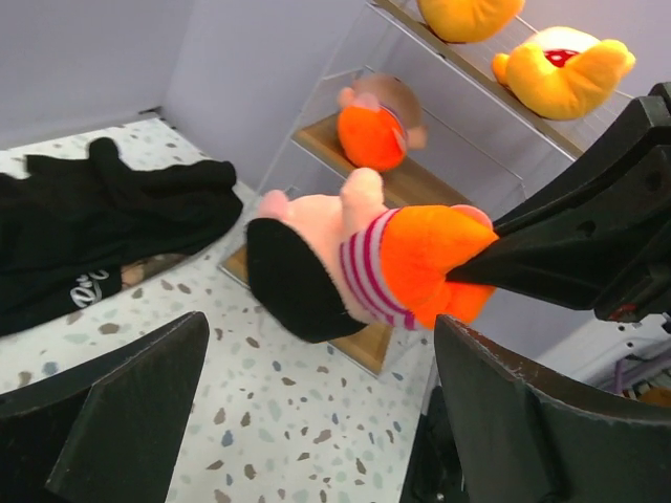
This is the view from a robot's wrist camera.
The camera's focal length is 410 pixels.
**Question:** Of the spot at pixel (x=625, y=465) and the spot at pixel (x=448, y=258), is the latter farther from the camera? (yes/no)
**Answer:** Yes.

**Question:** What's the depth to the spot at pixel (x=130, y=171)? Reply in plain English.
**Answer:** Looks like 558 mm.

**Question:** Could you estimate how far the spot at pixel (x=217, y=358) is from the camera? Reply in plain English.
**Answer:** Roughly 511 mm from the viewpoint.

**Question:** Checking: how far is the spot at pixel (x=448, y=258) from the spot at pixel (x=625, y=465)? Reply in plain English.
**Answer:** Around 164 mm, point to point.

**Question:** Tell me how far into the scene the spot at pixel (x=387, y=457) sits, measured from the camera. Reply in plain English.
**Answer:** Depth: 541 mm.

